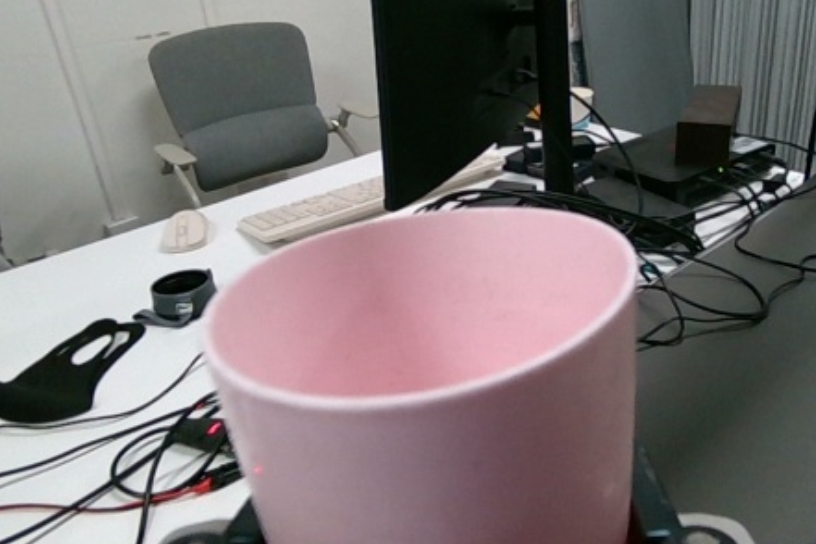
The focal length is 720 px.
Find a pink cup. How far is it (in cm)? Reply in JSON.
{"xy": [437, 409], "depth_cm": 8.2}
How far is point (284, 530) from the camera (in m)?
0.097
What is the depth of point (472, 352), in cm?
14.9
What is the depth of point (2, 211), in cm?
191.7
